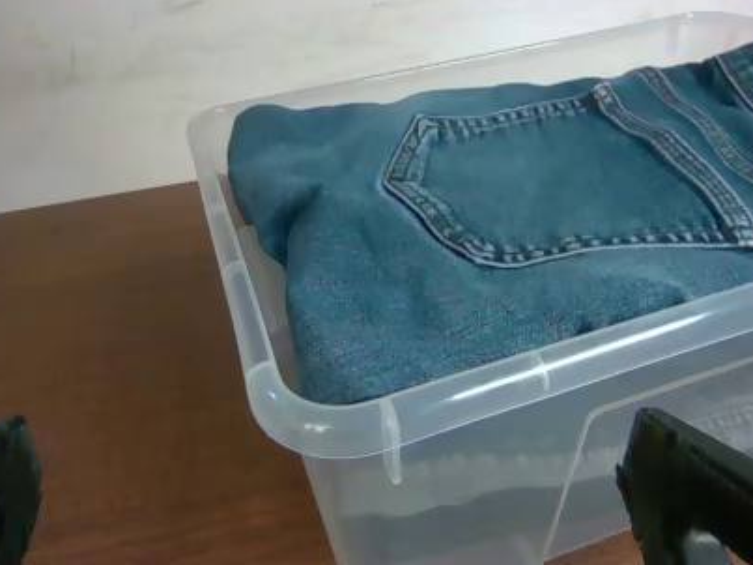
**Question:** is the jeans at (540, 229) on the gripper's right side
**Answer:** Yep

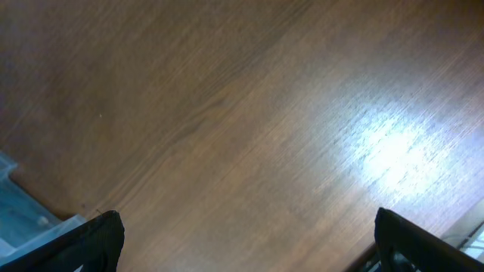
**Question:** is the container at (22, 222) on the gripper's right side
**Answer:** Nope

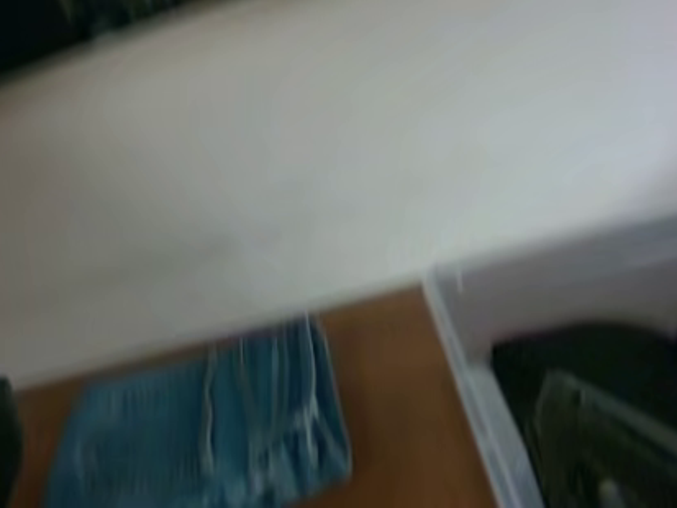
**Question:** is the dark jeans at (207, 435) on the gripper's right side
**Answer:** Nope

